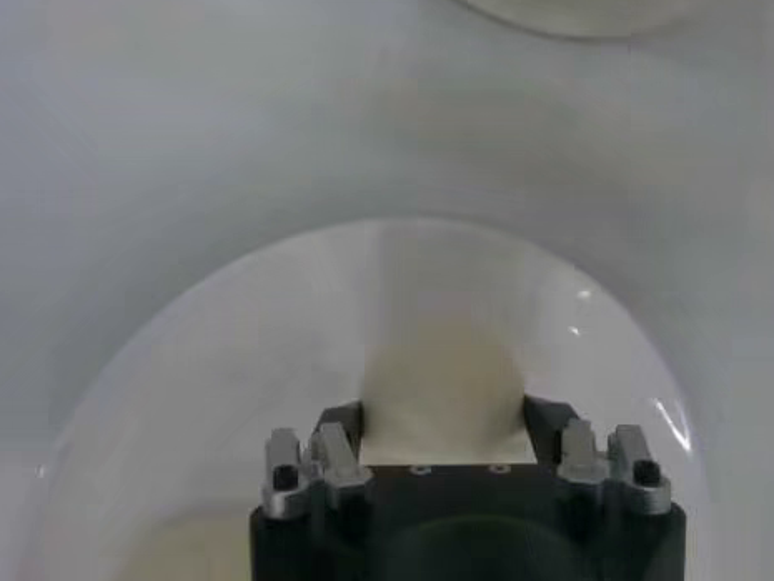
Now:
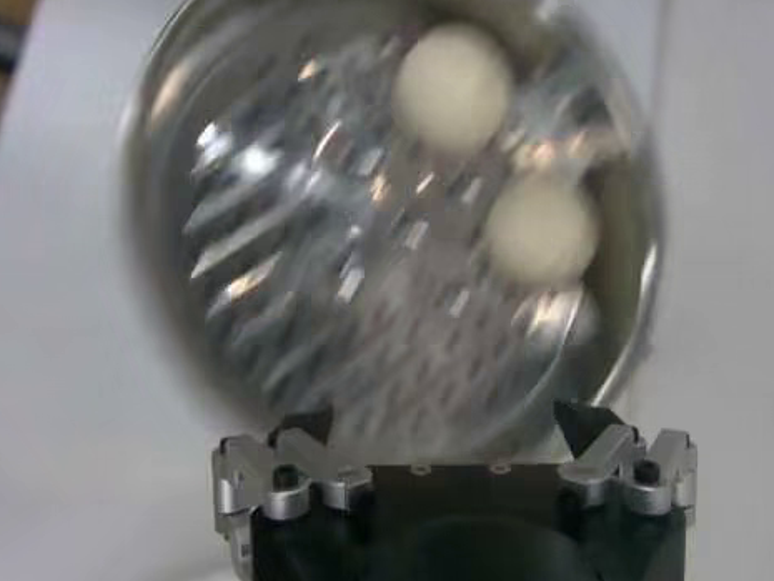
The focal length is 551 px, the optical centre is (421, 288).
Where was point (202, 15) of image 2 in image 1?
out of view
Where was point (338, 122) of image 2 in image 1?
out of view
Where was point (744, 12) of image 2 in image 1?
out of view
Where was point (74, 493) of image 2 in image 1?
[122, 95]
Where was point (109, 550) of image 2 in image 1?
[185, 193]
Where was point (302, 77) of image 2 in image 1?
out of view
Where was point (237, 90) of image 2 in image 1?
out of view
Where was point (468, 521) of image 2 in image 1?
on the gripper
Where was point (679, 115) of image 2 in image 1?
out of view
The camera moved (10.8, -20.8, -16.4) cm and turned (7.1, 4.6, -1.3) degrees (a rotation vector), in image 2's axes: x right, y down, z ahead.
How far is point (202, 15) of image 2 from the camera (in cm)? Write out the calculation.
In image 1: out of view, so can't triangulate
Depth ≈ 25.6 cm
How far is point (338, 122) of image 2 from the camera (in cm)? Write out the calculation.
In image 1: out of view, so can't triangulate
Depth ≈ 34.2 cm
